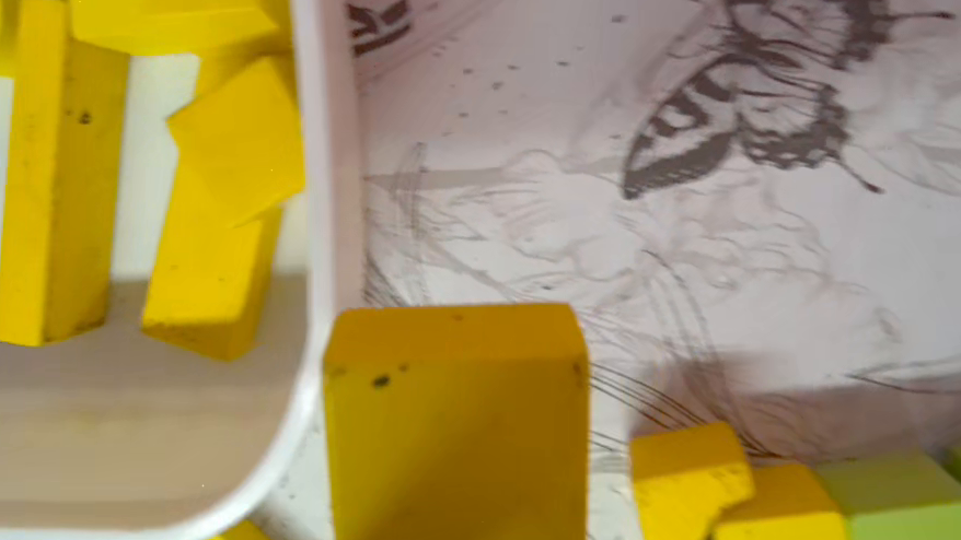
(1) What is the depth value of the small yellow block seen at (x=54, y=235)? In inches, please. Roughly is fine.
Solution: 8 inches
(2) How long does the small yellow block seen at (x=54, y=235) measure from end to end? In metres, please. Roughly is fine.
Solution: 0.08 metres
